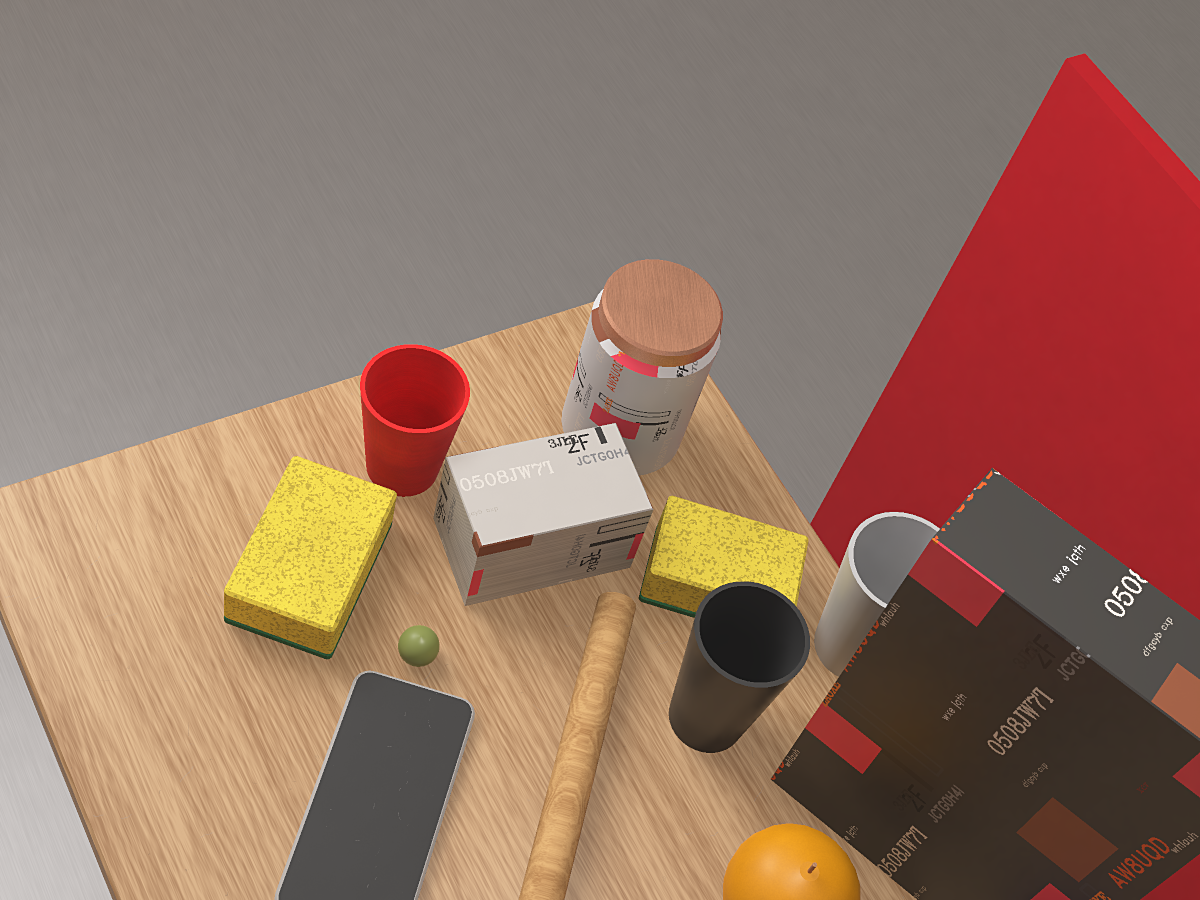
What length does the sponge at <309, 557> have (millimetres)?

112 mm.

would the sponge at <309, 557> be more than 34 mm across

Yes.

